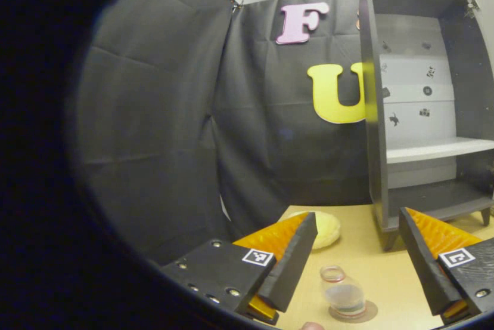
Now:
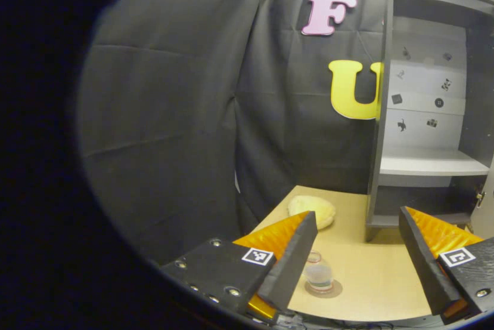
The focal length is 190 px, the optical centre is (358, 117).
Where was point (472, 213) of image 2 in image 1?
[493, 193]
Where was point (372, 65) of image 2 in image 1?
[352, 66]
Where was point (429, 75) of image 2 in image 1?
[412, 65]
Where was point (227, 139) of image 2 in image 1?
[208, 160]
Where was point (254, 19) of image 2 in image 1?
[227, 34]
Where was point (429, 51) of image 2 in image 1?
[407, 43]
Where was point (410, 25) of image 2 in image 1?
[385, 20]
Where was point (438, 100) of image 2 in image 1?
[426, 88]
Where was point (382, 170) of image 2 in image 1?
[389, 160]
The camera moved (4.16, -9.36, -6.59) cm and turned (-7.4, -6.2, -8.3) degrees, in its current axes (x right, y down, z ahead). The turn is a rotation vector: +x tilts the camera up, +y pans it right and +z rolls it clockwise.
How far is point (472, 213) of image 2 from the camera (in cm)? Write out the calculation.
Same point in image 1: (493, 193)
Lens distortion: too large to triangulate
Estimated depth ≈ 49.9 cm
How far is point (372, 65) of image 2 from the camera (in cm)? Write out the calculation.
Same point in image 1: (352, 66)
Lens distortion: too large to triangulate
Estimated depth ≈ 90.6 cm
